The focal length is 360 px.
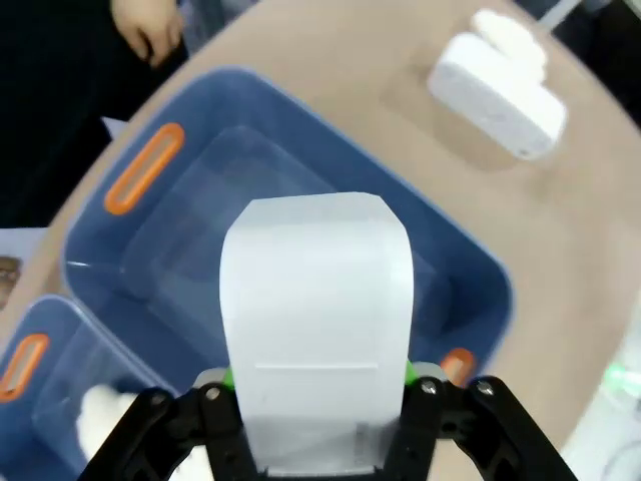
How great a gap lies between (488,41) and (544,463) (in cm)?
40.9

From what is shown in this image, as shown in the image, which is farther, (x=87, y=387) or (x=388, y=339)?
(x=87, y=387)

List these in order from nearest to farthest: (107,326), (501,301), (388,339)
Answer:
(388,339), (107,326), (501,301)

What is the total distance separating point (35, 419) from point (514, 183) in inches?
22.17

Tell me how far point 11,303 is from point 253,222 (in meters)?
0.359

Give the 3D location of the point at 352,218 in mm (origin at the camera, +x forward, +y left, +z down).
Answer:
(102, -9, -8)

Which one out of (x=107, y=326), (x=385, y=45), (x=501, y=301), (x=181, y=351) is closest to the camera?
(x=107, y=326)

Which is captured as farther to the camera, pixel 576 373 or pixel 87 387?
pixel 576 373

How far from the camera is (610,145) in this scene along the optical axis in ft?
1.215

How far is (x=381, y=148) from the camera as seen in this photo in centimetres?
33.1

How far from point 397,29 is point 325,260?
0.368 m

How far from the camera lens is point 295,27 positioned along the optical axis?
0.342 metres

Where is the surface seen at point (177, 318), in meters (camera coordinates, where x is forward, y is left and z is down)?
(0.292, 0.122, 0.062)

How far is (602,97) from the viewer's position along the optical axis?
38.1cm

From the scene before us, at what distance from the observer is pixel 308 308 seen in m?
0.095

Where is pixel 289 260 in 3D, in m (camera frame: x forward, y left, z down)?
(0.094, 0.008, 0.004)

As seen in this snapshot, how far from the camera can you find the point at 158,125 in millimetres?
233

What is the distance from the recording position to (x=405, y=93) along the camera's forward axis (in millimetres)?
341

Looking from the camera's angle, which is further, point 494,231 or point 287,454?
point 494,231

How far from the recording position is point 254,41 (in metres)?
0.335

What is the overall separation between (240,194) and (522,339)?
1.011ft

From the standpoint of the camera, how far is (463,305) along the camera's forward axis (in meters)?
0.291
